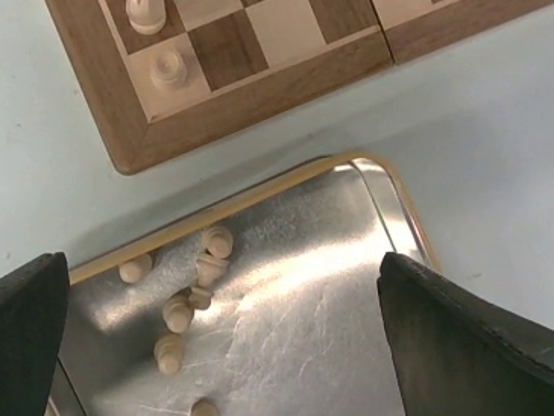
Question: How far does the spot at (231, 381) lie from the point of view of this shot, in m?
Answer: Maybe 0.307 m.

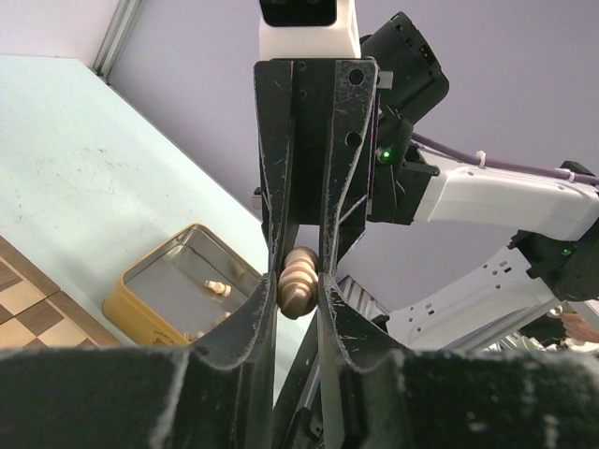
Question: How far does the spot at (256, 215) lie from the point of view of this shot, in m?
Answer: Maybe 0.812 m.

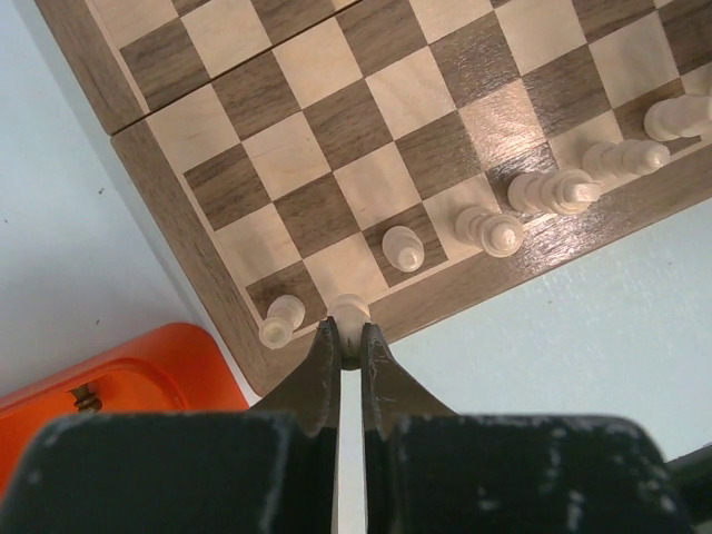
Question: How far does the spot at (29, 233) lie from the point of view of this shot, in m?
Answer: Maybe 0.228 m.

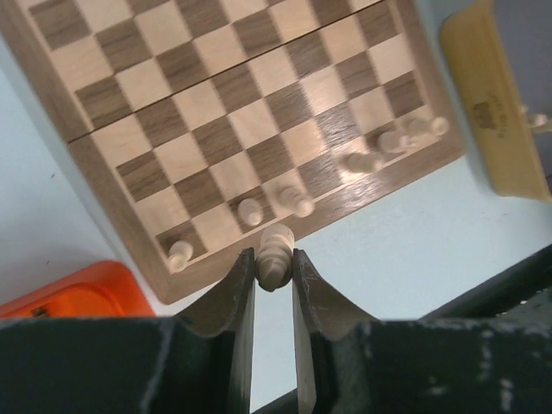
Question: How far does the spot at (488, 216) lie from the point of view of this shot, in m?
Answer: Maybe 0.334 m.

